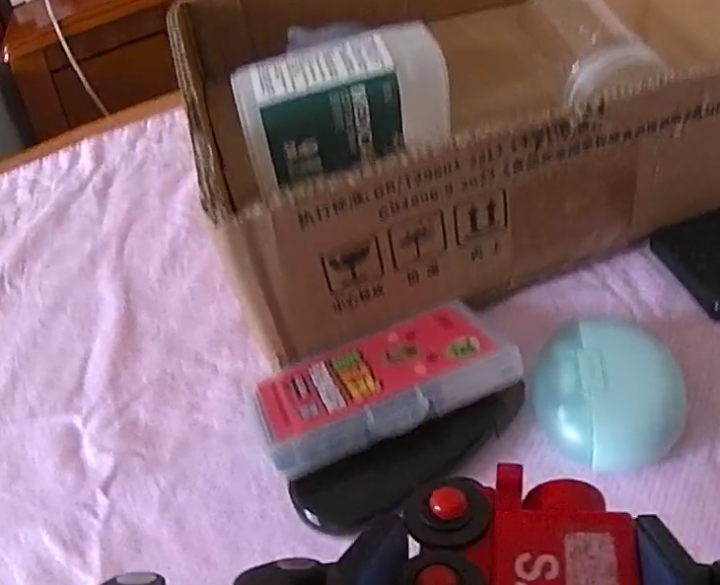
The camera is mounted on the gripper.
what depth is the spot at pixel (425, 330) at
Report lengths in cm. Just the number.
26.2

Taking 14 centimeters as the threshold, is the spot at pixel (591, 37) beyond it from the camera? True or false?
True.

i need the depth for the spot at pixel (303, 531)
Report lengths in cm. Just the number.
23.0

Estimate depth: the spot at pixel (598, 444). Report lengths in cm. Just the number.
21.5

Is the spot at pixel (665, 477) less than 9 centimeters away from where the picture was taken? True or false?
False.

